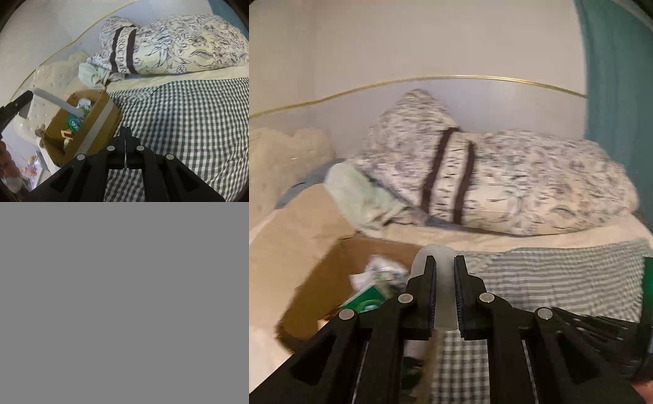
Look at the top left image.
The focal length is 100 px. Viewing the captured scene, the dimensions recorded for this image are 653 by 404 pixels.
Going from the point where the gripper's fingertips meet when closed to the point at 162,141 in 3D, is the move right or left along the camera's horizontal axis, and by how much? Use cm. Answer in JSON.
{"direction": "right", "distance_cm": 10.5}

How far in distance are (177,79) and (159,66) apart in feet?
0.340

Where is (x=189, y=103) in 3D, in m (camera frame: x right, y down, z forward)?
(0.220, -0.004, 0.273)

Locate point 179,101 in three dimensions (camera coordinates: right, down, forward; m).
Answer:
(0.192, -0.012, 0.300)

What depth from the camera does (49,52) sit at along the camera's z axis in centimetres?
94.5

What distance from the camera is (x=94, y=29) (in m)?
1.012

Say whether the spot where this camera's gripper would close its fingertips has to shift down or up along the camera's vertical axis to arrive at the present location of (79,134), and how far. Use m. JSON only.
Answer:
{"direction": "down", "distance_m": 0.041}

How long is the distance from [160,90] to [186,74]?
169 millimetres

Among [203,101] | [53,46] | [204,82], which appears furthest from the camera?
[53,46]

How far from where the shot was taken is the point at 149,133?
0.281 meters

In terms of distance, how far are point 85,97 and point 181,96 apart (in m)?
0.387

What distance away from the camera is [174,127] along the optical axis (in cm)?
25.0

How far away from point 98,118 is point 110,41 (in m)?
0.451

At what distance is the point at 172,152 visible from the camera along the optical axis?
20.4cm

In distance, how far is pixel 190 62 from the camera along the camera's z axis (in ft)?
1.027

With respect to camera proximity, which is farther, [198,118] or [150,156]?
[198,118]

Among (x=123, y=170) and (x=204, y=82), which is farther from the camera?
(x=204, y=82)

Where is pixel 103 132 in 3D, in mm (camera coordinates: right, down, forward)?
(-66, 90, 288)

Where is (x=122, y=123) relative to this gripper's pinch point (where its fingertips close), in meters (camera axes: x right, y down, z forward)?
(-0.009, 0.037, 0.235)

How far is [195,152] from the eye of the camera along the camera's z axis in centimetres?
16.9

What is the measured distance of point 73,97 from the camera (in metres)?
0.410

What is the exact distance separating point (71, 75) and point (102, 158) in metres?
1.403

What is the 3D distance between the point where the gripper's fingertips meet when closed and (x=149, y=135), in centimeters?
17.3

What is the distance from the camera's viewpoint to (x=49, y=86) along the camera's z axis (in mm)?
924

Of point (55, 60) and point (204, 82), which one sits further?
point (55, 60)

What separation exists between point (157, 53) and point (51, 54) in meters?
1.466

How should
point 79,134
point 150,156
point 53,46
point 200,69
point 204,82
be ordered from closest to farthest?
point 150,156 → point 79,134 → point 204,82 → point 200,69 → point 53,46
